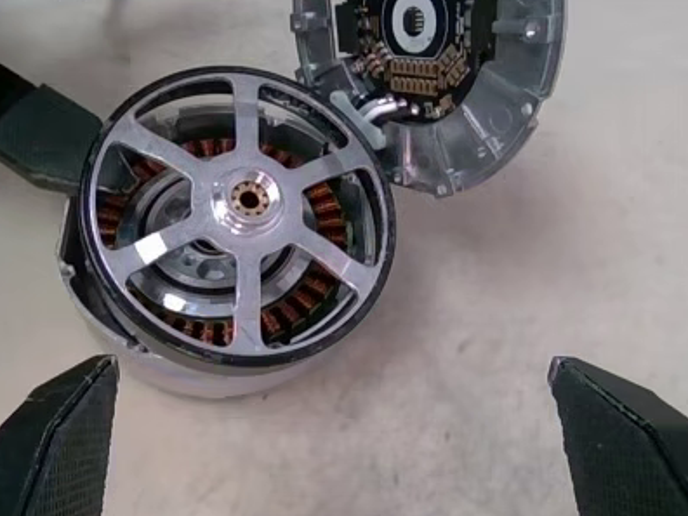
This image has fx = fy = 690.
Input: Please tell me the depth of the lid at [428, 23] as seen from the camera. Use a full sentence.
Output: Along the camera's viewing axis, the lid at [428, 23] is 166 millimetres out.
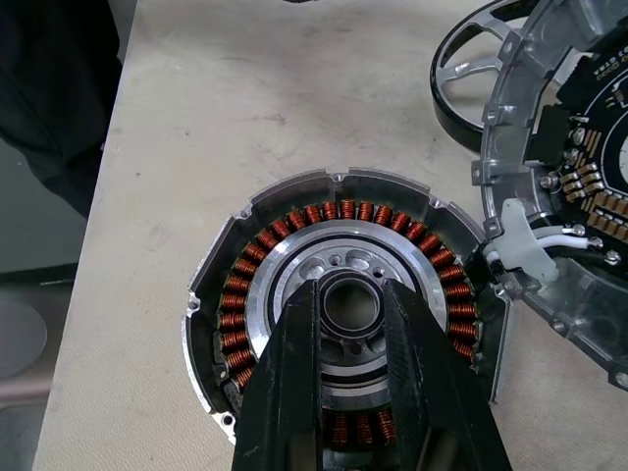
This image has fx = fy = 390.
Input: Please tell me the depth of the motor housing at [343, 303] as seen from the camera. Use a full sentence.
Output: Along the camera's viewing axis, the motor housing at [343, 303] is 113 millimetres out.
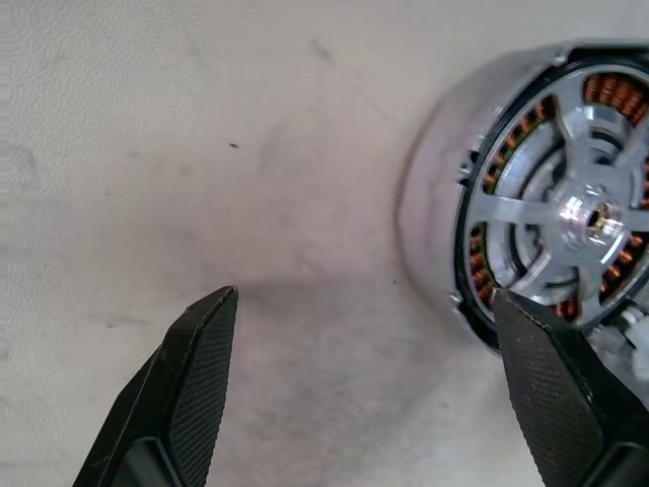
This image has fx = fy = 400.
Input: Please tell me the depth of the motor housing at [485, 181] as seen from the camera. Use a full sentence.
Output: Along the camera's viewing axis, the motor housing at [485, 181] is 111 millimetres out.
